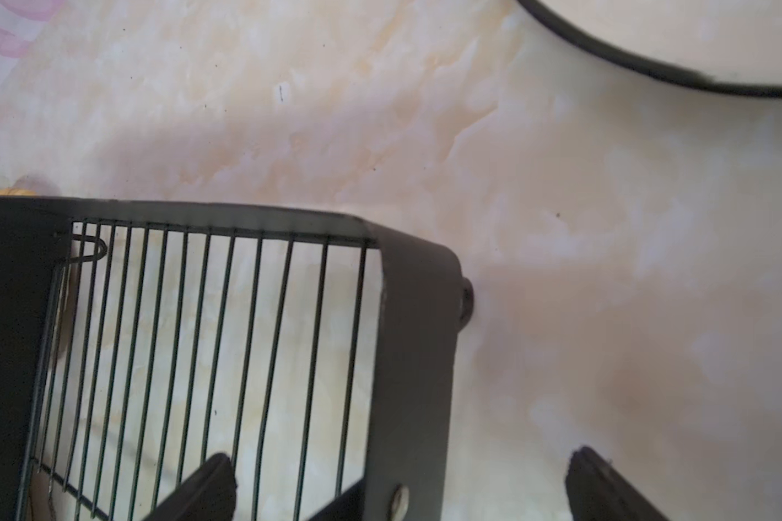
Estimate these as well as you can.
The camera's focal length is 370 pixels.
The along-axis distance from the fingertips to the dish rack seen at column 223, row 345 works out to ten centimetres.
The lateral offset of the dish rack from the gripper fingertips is nine centimetres left.
